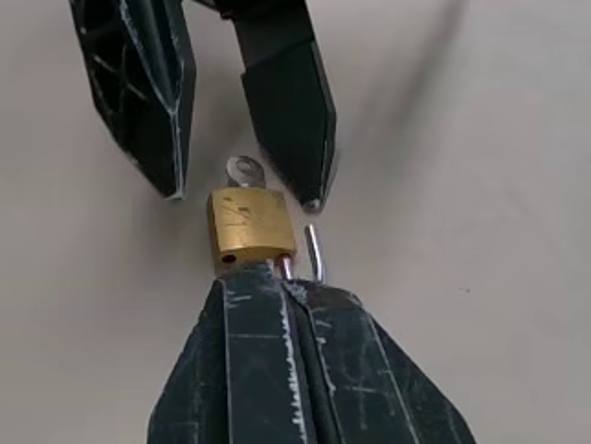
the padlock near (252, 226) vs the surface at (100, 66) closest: the surface at (100, 66)
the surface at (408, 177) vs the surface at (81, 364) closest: the surface at (81, 364)
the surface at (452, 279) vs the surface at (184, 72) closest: the surface at (184, 72)
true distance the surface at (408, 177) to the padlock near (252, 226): 5.3 centimetres
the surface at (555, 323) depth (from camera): 19.9 centimetres
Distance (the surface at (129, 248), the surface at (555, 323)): 11.7 centimetres
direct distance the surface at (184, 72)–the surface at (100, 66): 2.1 centimetres
